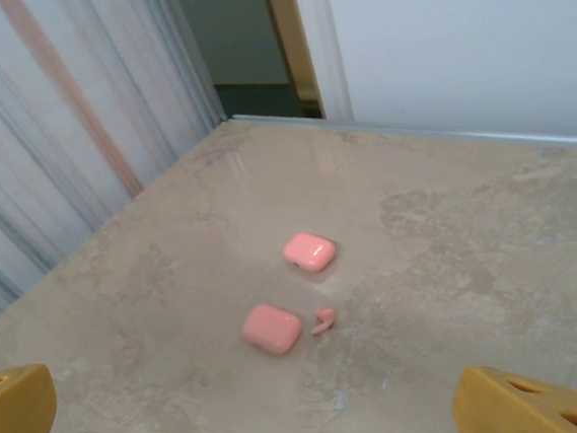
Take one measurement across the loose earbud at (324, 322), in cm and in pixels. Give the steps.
Real size ≈ 2.5 cm
Edges: (321, 333), (328, 308)
Size in pixels = √((328 − 321)² + (333 − 308)²) = 26 px
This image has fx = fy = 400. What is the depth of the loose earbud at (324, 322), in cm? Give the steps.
Distance = focal length × real size ÷ size in pixels = 400 × 2.5 ÷ 26 = 38.5 cm
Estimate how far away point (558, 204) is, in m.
0.414
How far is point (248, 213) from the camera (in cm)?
59.6
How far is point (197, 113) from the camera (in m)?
0.888
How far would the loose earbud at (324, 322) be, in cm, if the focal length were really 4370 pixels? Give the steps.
Distance = focal length × real size ÷ size in pixels = 4370 × 2.5 ÷ 26 = 420.2 cm
